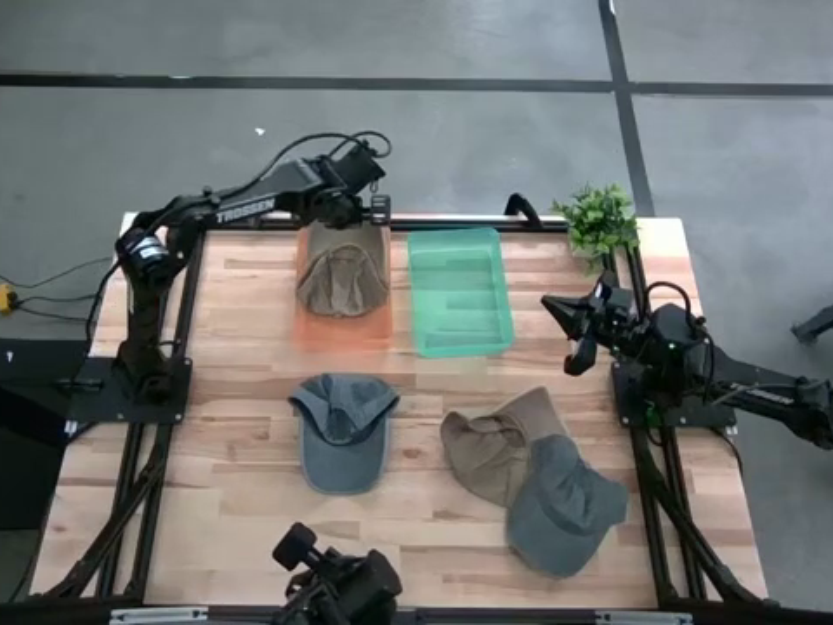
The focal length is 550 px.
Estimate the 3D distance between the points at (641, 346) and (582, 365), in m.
0.103
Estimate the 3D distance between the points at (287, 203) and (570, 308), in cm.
48.0
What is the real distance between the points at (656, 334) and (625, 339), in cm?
5.6
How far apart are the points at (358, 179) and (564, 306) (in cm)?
38.9
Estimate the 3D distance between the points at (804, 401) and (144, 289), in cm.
96.9
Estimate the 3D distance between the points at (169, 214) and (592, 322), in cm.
65.3
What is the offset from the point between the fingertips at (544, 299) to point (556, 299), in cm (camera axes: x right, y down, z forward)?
1.8, 0.0, -0.8
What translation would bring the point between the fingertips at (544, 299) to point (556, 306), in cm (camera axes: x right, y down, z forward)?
1.5, 1.2, -1.6
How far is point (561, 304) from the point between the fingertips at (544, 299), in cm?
3.0
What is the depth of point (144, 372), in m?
0.903
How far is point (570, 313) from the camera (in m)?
0.885
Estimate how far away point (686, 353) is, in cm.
83.2
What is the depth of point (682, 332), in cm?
78.5
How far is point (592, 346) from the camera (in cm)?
83.7
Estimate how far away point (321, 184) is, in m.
0.817
